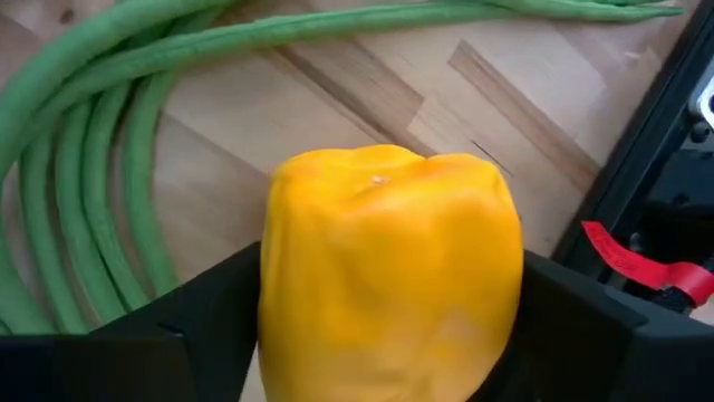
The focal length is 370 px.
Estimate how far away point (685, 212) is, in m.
0.15
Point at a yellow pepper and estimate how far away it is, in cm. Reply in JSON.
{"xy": [389, 274], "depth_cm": 7.4}
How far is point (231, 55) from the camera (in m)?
0.12
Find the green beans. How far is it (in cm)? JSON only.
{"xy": [78, 168], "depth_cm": 11.3}
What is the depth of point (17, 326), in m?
0.12
